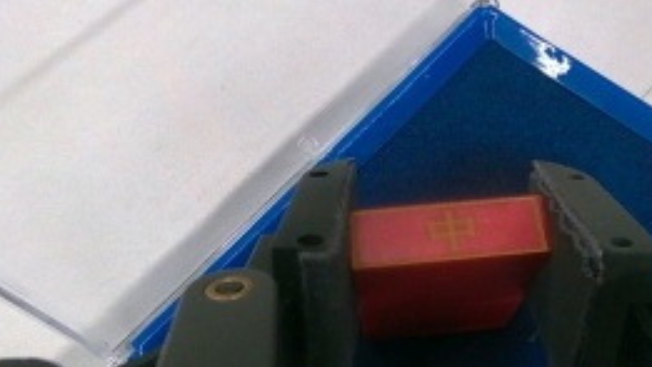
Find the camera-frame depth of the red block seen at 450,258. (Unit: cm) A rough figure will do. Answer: About 10 cm.
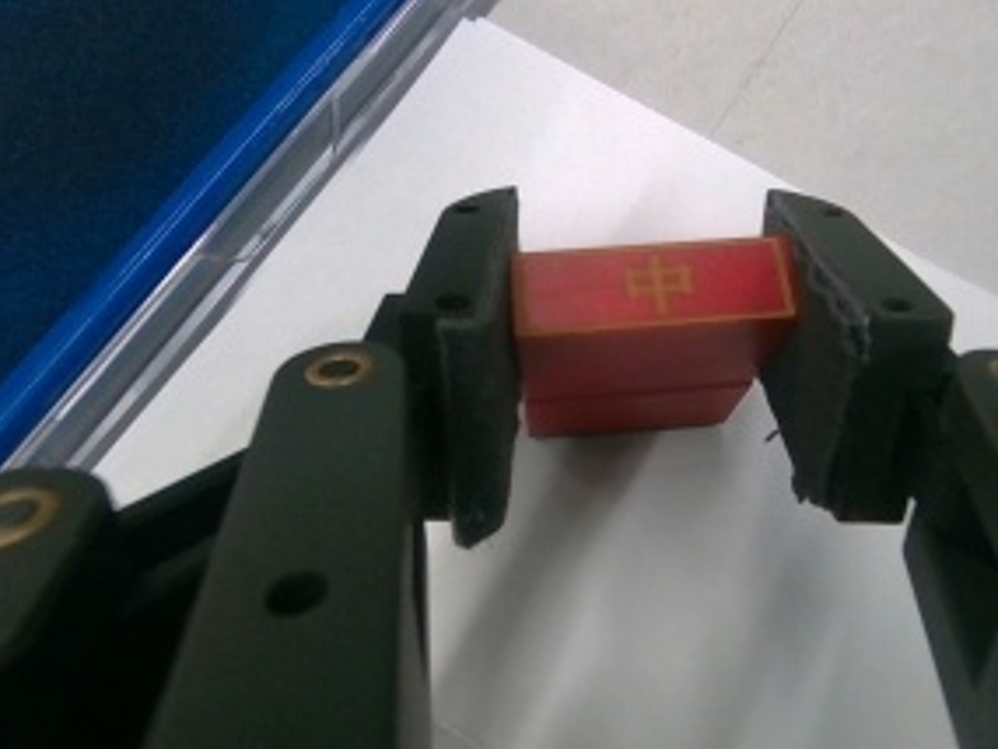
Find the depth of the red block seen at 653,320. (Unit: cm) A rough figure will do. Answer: About 10 cm.
